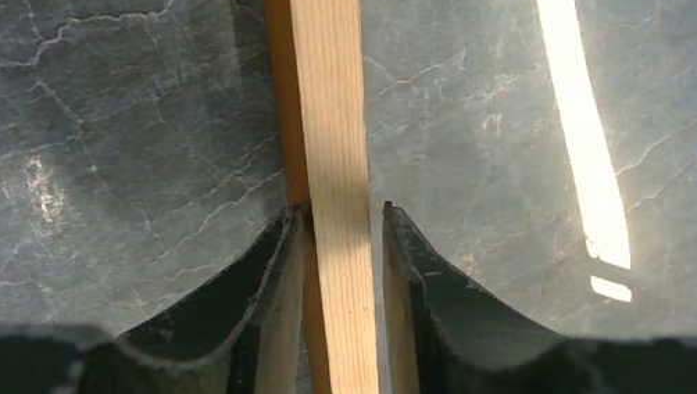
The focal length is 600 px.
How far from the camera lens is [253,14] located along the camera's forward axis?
13.4cm

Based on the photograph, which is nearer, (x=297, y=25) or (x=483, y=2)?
(x=297, y=25)

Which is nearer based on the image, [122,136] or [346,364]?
[122,136]

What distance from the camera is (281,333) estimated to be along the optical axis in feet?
0.320

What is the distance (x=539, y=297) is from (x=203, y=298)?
172 mm

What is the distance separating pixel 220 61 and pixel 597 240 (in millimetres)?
164

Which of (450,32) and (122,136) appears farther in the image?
(450,32)

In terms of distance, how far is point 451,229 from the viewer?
0.637 ft

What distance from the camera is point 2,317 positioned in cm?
14.6

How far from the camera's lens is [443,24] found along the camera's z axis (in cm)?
15.5

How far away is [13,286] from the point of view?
0.469 feet

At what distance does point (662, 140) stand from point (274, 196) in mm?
148

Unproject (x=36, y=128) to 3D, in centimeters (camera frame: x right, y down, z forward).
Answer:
(-6.6, -1.5, 12.7)

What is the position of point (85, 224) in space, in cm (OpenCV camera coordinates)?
(-6.2, 0.6, 14.3)

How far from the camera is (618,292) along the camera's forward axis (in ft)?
0.835

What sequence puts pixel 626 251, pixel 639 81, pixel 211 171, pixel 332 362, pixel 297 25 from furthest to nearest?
pixel 626 251 > pixel 639 81 > pixel 332 362 > pixel 211 171 > pixel 297 25

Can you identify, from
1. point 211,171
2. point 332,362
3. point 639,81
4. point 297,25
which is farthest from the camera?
point 639,81

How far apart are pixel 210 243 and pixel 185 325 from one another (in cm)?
8.2

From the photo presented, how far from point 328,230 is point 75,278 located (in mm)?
63

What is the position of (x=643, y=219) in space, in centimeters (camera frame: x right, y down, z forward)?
(11.6, 0.9, 23.7)

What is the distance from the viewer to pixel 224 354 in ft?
0.207

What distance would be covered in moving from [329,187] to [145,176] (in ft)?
0.144

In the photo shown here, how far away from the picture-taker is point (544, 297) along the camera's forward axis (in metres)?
0.234
